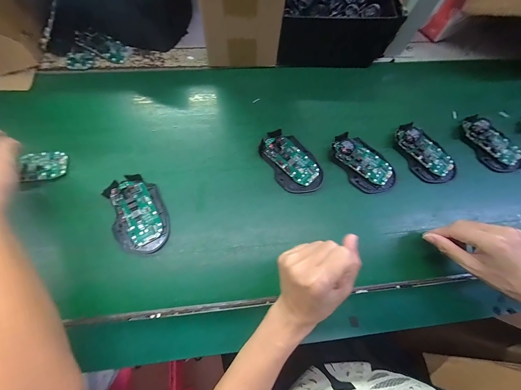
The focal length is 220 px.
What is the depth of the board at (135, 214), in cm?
32.0
